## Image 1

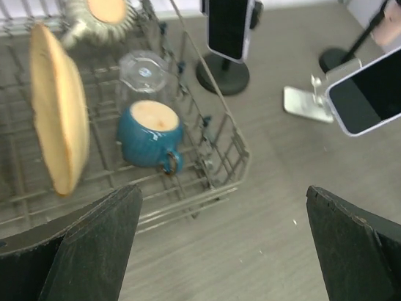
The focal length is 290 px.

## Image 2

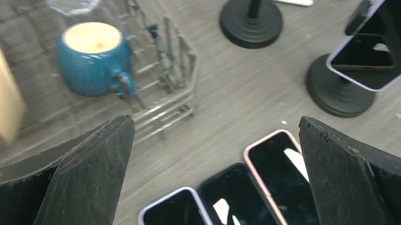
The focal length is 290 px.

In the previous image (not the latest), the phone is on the right.
